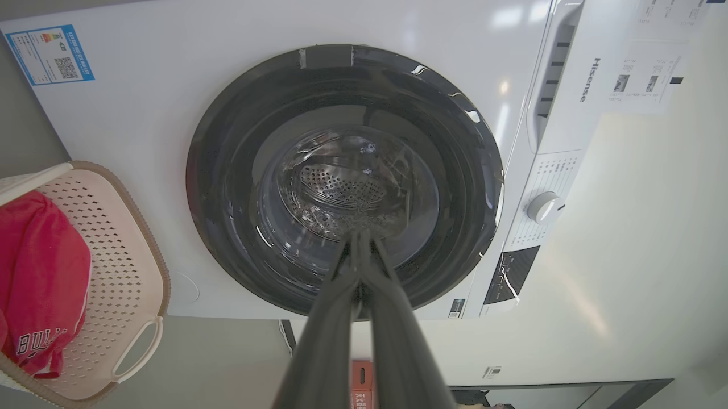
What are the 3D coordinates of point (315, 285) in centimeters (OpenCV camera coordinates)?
(-8.3, 16.3, 50.2)

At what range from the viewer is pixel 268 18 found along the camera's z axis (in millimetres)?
307

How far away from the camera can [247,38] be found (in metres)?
0.32

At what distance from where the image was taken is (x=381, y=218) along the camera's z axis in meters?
0.50

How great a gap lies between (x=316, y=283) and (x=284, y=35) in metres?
0.39

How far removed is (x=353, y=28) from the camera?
0.31 meters

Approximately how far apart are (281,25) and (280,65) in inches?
1.77

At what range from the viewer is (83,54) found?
1.103 feet

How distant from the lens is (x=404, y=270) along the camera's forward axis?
19.52 inches

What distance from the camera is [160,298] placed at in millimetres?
473

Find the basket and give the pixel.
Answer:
(114, 238)

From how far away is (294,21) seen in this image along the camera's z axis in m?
0.31

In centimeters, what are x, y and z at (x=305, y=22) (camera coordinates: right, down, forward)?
(-6.3, -19.8, 30.7)
